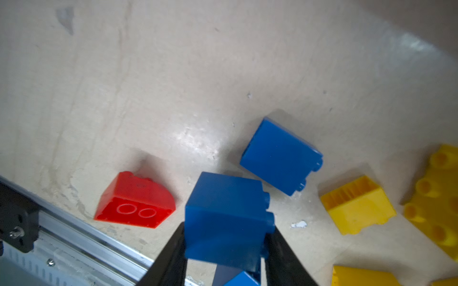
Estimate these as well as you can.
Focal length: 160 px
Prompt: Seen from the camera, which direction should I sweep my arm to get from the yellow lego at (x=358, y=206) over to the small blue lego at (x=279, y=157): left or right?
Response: Left.

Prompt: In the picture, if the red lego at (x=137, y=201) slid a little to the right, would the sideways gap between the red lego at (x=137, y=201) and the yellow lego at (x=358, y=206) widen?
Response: No.

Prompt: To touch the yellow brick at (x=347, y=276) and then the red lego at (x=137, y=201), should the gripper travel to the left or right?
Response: Left.

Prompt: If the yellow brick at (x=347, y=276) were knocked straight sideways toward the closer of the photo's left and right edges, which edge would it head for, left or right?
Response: Right.

